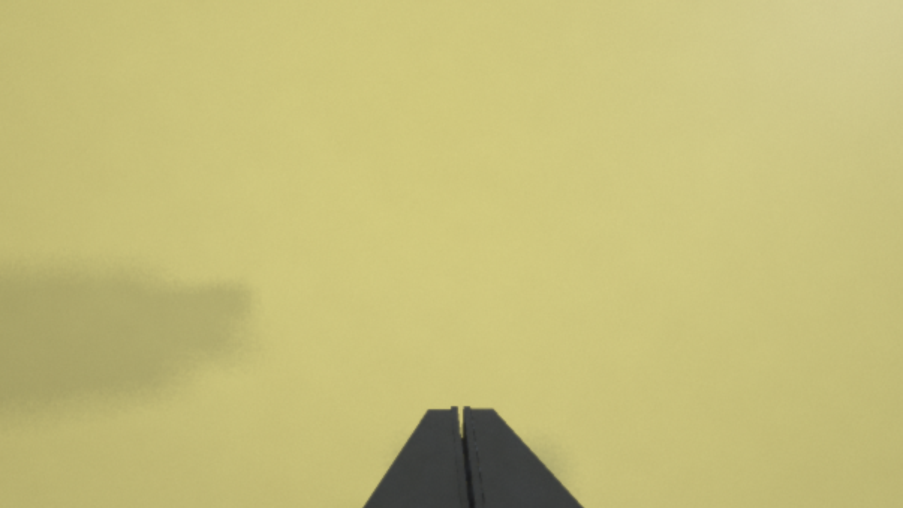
How far the fingers are from the surface at [42, 248]? Give it in inches. Say it as you would aloud.
six inches
How far does the TCP still need to travel forward to reach the level of the surface at [11, 246]? Give it in inches. Say it as you would aloud.
three inches
Tell me whether the jaws would still fall short of the surface at [710, 122] once pushed 2.3 inches along their axis. (yes/no)
yes
distance left right from fingers to the surface at [11, 246]? Give it in inches. Say it as you would aloud.
five inches to the left
Relative to the gripper, how far over to the left or right is the surface at [710, 122]? Give it in inches. Say it as you would aloud.
three inches to the right
How far should the fingers shift up or down, in the wrist frame, to be in line with the surface at [710, 122]? Give it in inches. Say it as you would aloud.
two inches up
